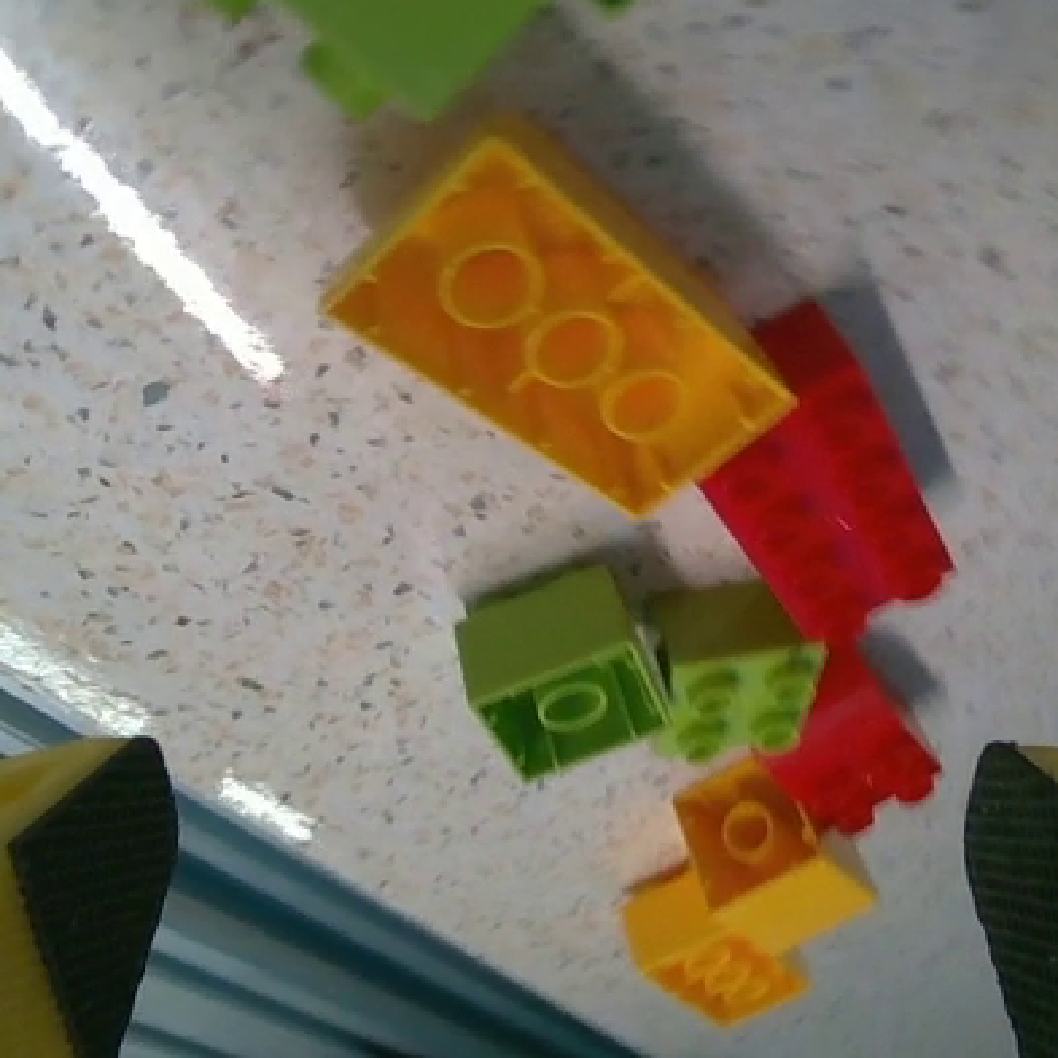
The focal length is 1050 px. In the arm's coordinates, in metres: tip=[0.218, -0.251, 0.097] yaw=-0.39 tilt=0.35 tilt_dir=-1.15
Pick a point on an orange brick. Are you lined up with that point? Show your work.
Orange brick: at (555, 359)
Where the gripper would land: (452, 370)
Error right in the picture ~ 0.015 m
Error up in the picture ~ -0.002 m
Picture right, in the arm's axes = (cos(yaw), sin(yaw)) = (cos(-0.39), sin(-0.39)) = (0.925, -0.380)
Picture up, in the arm's axes = (-sin(yaw), cos(yaw)) = (0.380, 0.925)
Move = error right * picture right + error up * picture up = 0.015 * (0.925, -0.380) + (-0.002) * (0.380, 0.925) = (0.013, -0.008) m
New position = tip + move = (0.218, -0.251) + (0.013, -0.008) = (0.231, -0.259) m
Distance to move = sqrt(0.013**2 + (-0.008)**2) = 0.015 m
Lined up (within 0.02 m)? 0.015 < 0.02, so yes
